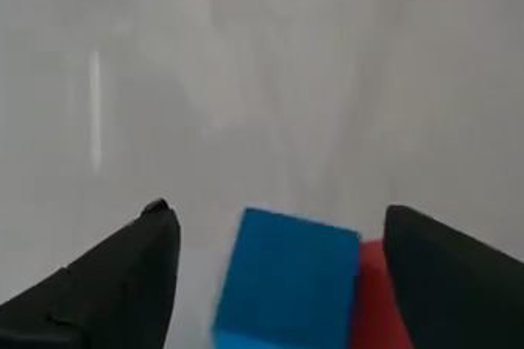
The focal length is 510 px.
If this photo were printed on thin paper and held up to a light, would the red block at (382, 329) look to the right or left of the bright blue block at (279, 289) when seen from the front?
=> Right
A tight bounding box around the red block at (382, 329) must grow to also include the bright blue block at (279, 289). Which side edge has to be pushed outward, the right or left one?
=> Left
